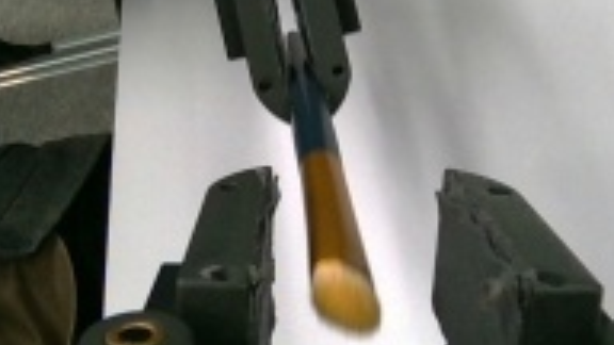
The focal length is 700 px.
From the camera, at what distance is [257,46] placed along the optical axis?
160mm

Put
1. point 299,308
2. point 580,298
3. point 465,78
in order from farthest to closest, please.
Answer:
point 465,78 → point 299,308 → point 580,298

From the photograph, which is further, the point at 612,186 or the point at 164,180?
the point at 164,180

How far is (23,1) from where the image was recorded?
1.35 metres

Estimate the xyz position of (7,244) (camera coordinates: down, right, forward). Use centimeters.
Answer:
(3.5, -14.4, 33.0)

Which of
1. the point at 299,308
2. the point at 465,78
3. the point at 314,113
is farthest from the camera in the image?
the point at 465,78

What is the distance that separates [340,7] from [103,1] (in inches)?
48.01

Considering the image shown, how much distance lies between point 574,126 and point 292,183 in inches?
3.88

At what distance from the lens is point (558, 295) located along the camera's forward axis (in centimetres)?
7.4

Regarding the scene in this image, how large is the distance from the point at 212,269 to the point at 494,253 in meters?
0.03

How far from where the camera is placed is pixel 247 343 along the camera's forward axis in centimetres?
7.6

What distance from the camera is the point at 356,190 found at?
9.54 inches

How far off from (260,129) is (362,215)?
0.06 meters

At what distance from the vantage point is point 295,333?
0.22 m

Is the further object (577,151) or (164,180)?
(164,180)

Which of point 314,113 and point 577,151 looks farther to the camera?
point 577,151

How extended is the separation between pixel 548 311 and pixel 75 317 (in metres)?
0.29

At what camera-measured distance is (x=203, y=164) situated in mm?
263

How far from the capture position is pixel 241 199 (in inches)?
3.78

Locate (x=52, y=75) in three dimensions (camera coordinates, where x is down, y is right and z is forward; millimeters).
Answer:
(-172, -448, 1207)

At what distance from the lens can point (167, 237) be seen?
0.25 m

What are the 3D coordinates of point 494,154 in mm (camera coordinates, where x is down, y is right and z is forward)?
(-6, 64, 239)

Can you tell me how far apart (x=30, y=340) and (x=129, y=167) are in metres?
0.11
